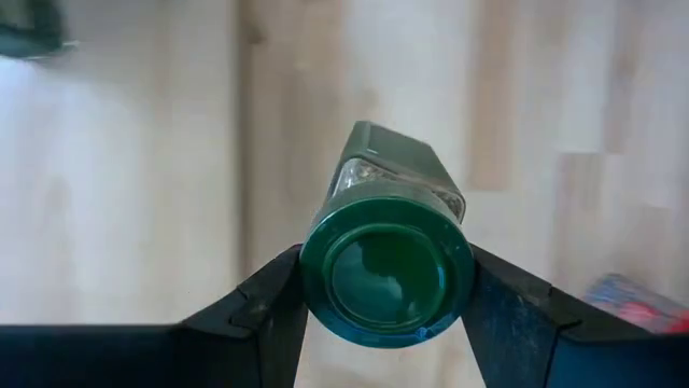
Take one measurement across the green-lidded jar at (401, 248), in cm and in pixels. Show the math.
True size ≈ 4.1 cm
Opposite edges: (318, 213), (472, 279)
Size in pixels = √((472 − 318)² + (279 − 213)²) = 168 px
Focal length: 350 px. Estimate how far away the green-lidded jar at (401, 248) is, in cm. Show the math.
Distance = focal length × true size ÷ size in pixels = 350 × 4.1 ÷ 168 = 8.5 cm
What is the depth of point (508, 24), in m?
0.264
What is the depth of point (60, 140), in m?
0.242
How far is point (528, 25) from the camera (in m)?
0.264
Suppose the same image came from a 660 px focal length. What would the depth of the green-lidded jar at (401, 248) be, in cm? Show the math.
Distance = focal length × true size ÷ size in pixels = 660 × 4.1 ÷ 168 = 16.1 cm
